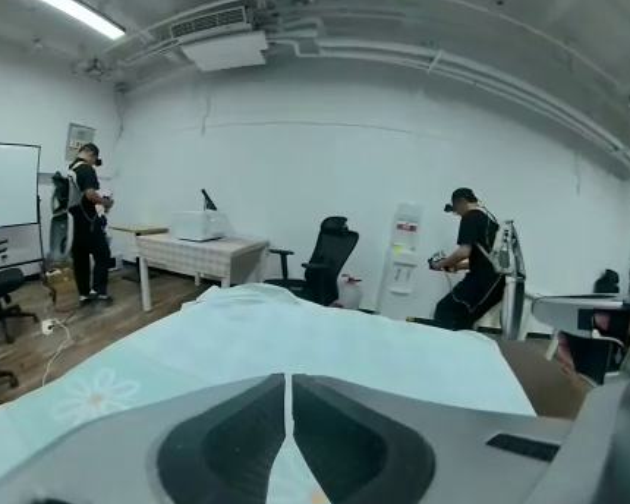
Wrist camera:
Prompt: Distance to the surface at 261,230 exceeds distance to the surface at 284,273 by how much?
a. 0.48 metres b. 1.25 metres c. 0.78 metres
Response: a

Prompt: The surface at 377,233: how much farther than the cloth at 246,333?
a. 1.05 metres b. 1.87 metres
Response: b

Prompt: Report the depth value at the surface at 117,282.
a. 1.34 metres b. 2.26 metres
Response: b

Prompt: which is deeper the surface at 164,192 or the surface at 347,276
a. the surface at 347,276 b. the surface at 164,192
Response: b

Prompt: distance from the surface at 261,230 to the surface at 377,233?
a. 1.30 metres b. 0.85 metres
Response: a

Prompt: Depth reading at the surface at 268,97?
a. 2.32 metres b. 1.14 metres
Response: a

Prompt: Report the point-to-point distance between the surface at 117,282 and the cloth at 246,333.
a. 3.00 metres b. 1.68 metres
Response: a

